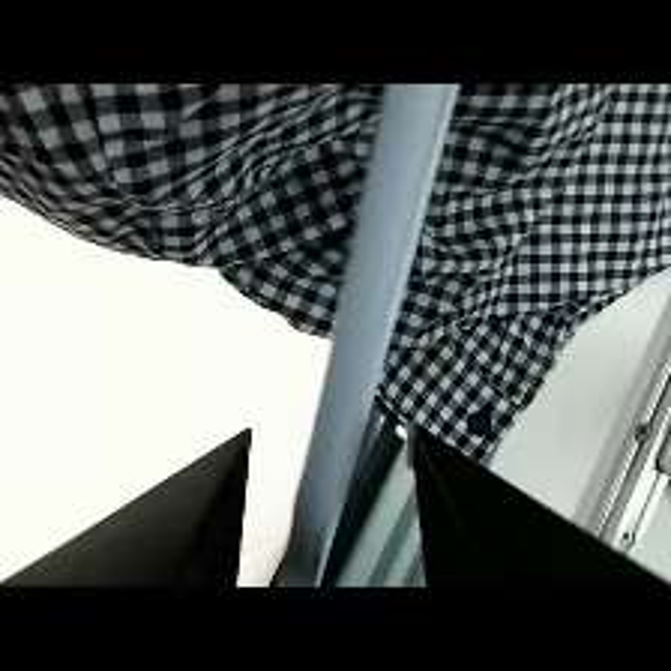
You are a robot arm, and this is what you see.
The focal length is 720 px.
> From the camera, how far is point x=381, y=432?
roughly 35 cm
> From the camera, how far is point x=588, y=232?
roughly 33 cm
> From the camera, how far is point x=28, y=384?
roughly 26 cm
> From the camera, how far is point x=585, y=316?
roughly 34 cm
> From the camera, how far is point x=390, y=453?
roughly 35 cm
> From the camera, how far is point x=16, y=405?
roughly 26 cm
